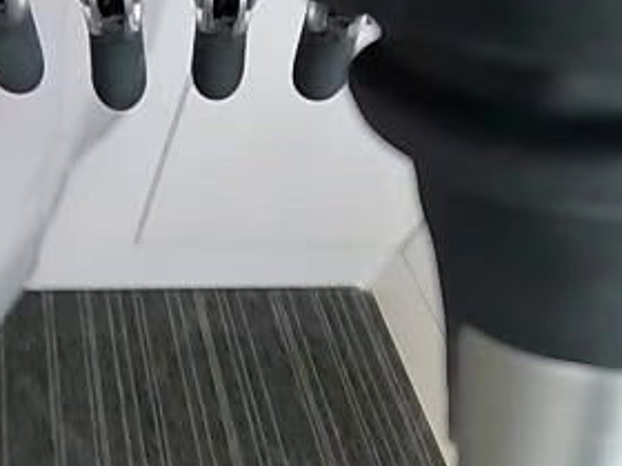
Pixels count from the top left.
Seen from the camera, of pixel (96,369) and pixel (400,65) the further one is pixel (96,369).
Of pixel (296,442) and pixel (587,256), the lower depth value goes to pixel (587,256).
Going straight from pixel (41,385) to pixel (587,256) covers 30.0 inches.
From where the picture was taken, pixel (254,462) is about 30.5 inches away.
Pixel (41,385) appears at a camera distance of 28.8 inches.
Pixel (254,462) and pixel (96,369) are 8.2 inches apart.
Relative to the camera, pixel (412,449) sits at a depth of 34.2 inches.
